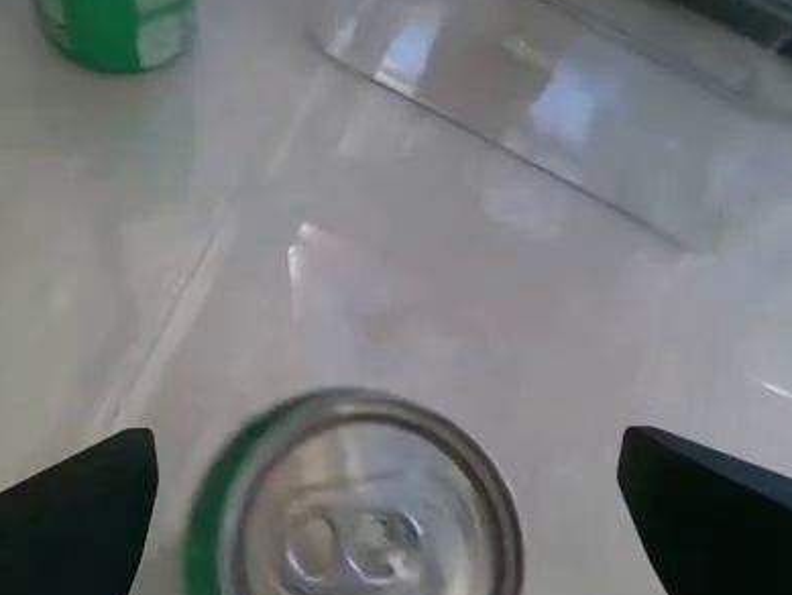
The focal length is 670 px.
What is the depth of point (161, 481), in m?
0.234
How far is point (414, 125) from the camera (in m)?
0.313
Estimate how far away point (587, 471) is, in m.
0.270
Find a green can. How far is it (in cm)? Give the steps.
Pixel: (115, 17)
Endpoints: (39, 23), (192, 23)
Apparent span = 192 - 39 = 153 px
Real span ≈ 6.2 cm
Depth = focal length * real span / apparent span = 670 * 6.2 / 153 = 27.2 cm
